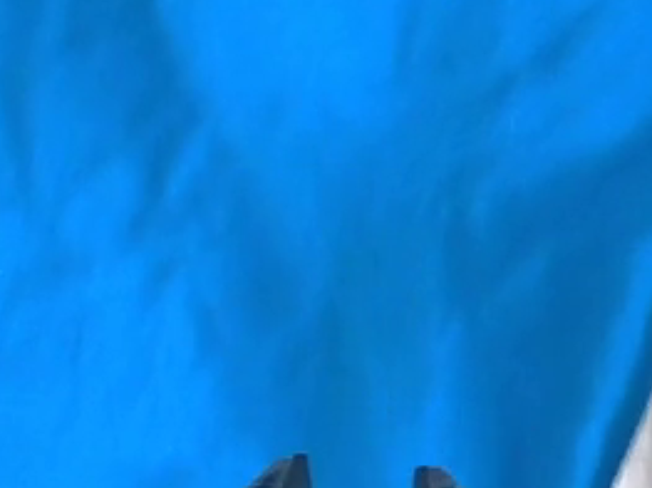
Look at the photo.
Prompt: Tell me the distance from the viewpoint to the surface at (546, 234). (Unit: centimetres) Digits only.
Response: 22.6

Prompt: Give the 3D distance separating the surface at (541, 60) and the surface at (462, 65). (Unit: centimetres) Digits only.
Response: 1.8

Prompt: The surface at (452, 179) from the surface at (239, 479), distance? (Unit: centimetres) Digits only.
Response: 8.6

Prompt: Please tell me the depth of the surface at (452, 179) as seen from the camera. (Unit: centimetres) Digits only.
Response: 22.6

Prompt: Estimate the camera's range to the surface at (432, 447). (Unit: centimetres) Digits only.
Response: 22.5

Prompt: Along the viewing direction, how far away is the surface at (95, 85)? (Unit: centimetres) Digits only.
Response: 23.0

